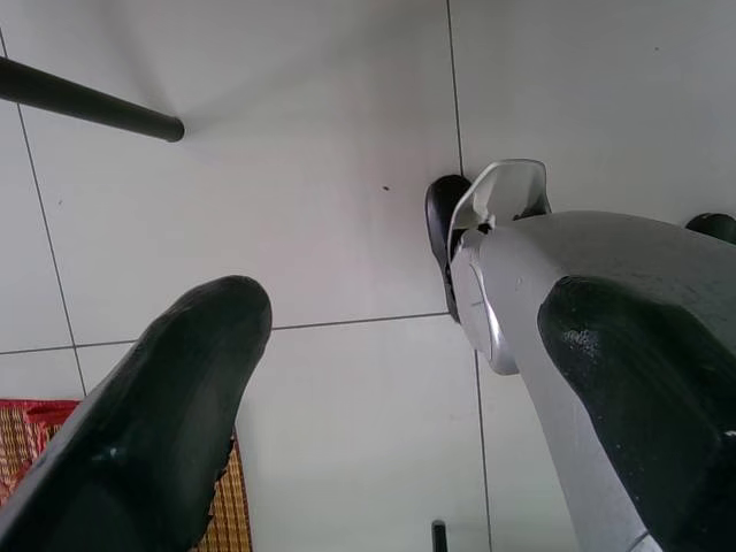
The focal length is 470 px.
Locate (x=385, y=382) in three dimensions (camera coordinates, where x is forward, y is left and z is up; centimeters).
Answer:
(67.5, -1.8, -15.6)

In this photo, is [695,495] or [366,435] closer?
[695,495]

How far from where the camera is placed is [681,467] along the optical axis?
2.43 inches

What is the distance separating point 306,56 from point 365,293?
0.314 meters

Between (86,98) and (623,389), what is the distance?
0.512 m

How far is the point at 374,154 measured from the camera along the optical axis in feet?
1.979

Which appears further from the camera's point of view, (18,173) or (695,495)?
(18,173)

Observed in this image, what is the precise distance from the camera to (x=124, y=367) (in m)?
0.066

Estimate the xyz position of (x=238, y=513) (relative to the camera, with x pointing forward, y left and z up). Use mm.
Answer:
(737, 215, -381)

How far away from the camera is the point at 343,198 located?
24.35 inches

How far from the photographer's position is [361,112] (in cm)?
59.3

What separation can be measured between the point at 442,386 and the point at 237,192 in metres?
0.393

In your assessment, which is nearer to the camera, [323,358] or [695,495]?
[695,495]

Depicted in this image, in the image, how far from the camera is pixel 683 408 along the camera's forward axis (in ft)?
0.199

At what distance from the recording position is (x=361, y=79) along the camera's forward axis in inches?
23.00

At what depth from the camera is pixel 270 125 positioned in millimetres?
606

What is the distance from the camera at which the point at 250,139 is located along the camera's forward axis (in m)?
0.611

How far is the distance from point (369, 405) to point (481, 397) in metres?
0.161

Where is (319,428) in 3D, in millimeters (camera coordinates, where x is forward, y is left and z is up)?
(695, 81, -230)

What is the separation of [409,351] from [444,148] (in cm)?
28.1

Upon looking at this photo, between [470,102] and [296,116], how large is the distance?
0.222 metres
